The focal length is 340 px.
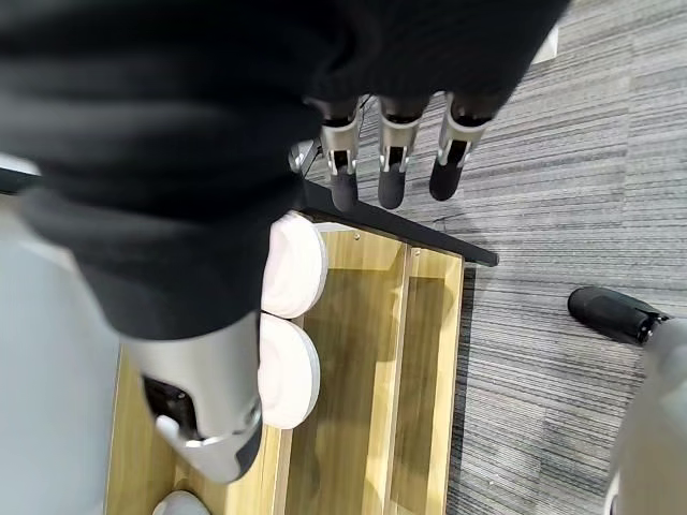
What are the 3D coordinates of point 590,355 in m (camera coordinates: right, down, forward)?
(0.416, 0.130, 0.534)

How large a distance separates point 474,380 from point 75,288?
0.654 metres

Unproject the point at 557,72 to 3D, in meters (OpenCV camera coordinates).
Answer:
(0.406, -0.355, 0.593)

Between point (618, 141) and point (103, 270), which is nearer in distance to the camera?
point (103, 270)

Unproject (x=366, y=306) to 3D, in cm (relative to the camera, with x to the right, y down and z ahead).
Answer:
(5.5, 4.6, 47.5)

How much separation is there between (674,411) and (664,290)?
48.1 centimetres

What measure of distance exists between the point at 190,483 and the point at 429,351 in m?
0.413

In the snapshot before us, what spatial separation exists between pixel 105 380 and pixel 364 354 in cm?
32.4

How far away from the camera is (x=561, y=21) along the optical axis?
1.951ft

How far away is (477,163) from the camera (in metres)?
0.676

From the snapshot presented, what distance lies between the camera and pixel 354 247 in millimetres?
498

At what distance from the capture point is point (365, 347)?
47.0 centimetres

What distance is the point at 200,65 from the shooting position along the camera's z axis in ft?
0.123

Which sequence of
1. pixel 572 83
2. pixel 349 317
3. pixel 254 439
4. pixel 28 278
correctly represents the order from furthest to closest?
pixel 572 83 → pixel 349 317 → pixel 28 278 → pixel 254 439

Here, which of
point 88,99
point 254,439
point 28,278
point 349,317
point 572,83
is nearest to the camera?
point 88,99

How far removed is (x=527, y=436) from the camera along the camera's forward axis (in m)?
0.580

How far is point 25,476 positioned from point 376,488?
39.8 centimetres

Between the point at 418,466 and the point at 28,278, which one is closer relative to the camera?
the point at 28,278

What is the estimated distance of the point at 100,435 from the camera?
40.0 centimetres

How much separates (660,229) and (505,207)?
0.723 feet

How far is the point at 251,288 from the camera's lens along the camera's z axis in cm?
5.6

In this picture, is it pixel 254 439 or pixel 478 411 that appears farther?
pixel 478 411

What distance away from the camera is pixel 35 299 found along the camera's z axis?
1.168 ft
